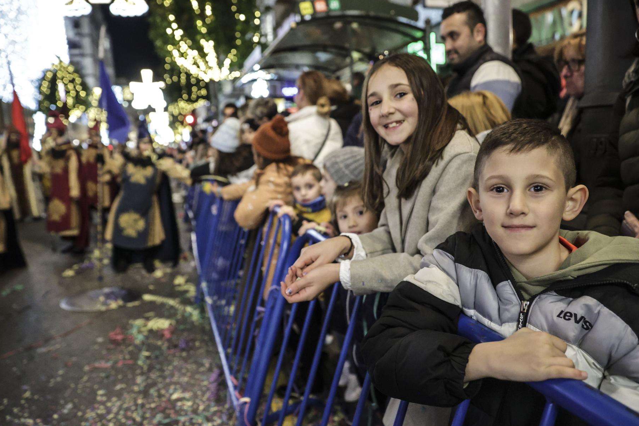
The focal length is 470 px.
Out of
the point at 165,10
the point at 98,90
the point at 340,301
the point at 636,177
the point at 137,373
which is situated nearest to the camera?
the point at 636,177

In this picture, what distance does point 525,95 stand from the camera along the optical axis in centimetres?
351

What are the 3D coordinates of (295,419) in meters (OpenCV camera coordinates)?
(-0.17, 1.42, 3.24)

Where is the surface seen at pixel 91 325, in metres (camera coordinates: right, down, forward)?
(-2.61, 1.29, 5.42)

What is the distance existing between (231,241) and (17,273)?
562 cm

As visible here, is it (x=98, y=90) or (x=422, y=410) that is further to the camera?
(x=98, y=90)

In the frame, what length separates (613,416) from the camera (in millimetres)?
829

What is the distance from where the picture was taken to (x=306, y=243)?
253 cm

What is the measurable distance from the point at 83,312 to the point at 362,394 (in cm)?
523

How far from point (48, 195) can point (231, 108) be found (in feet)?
16.7

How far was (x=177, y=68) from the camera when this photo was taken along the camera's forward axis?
34.5 meters

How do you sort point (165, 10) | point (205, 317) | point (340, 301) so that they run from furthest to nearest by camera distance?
point (165, 10) > point (205, 317) > point (340, 301)

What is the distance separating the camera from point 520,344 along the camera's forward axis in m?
1.02

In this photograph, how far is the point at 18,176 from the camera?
11615mm

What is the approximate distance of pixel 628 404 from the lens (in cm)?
112

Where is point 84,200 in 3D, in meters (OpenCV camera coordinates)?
(-4.63, -0.25, 9.30)

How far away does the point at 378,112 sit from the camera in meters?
2.04

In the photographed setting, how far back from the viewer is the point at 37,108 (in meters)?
47.0

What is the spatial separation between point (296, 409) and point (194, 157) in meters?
10.2

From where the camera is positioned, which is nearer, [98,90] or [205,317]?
[205,317]

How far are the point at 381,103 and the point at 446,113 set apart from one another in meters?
0.28

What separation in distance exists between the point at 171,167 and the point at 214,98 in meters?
12.0

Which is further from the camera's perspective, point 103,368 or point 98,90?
point 98,90
